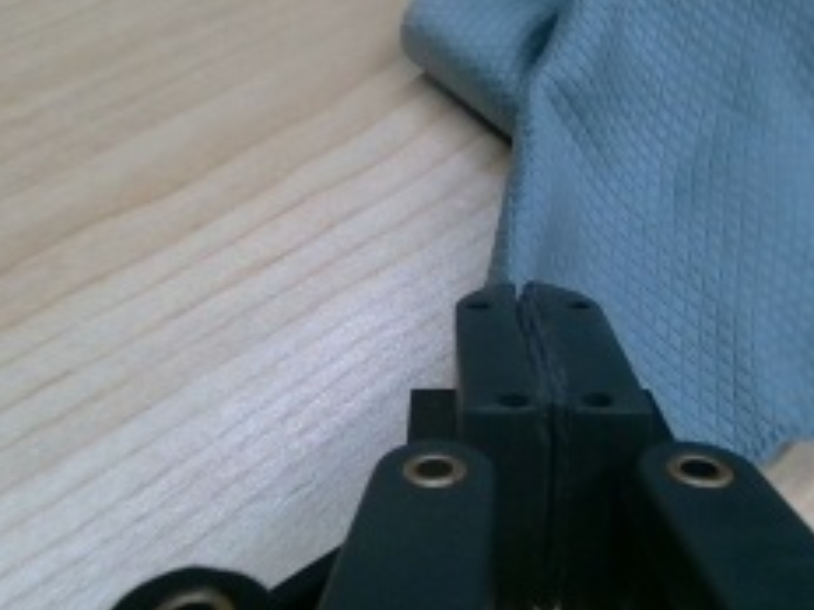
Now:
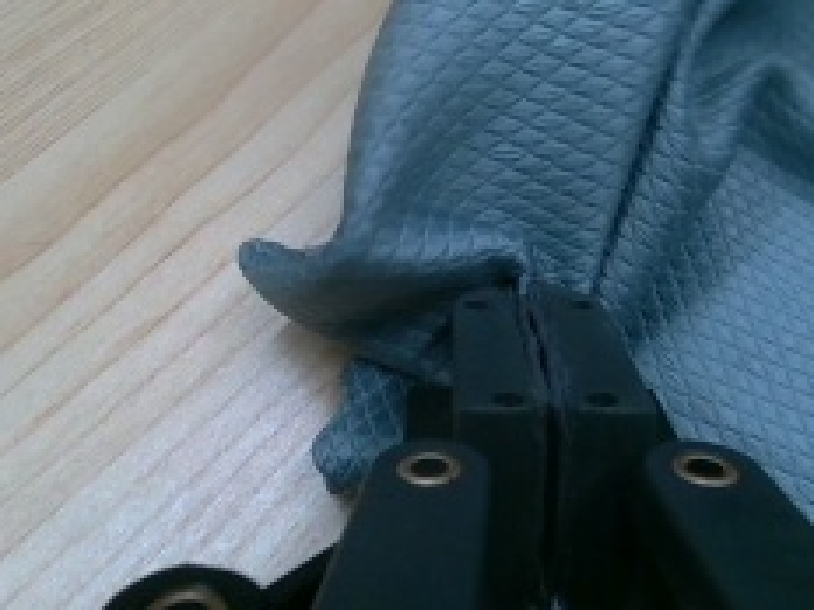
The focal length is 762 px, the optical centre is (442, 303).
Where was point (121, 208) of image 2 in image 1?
[248, 167]
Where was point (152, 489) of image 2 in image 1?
[260, 386]
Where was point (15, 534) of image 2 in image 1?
[142, 402]
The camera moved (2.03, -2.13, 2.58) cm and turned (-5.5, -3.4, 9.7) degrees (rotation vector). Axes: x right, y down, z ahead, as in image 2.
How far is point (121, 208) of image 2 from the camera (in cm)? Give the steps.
In image 1: (248, 167)
Lens distortion: small
Corrected for the turn = (248, 167) rotated by (5.5, 3.4, -9.7) degrees = (266, 124)
Parallax in x = 266 − 121 = 145 px
Pixels from centre = 266 − 442 = -176 px
Depth = (focal length × move right − pixels from centre × move ahead) / parallax = (762 × 2.03 − (-176) × 2.58) / 145 = (1546.86 − (-454.08)) / 145 = 2000.94 / 145 = 13.8 cm
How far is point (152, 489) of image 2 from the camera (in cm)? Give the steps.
In image 1: (260, 386)
Lens distortion: small
Corrected for the turn = (260, 386) rotated by (5.5, 3.4, -9.7) degrees = (318, 337)
Parallax in x = 318 − 152 = 166 px
Pixels from centre = 318 − 442 = -124 px
Depth = (focal length × move right − pixels from centre × move ahead) / parallax = (762 × 2.03 − (-124) × 2.58) / 166 = (1546.86 − (-319.92)) / 166 = 1866.78 / 166 = 11.2 cm
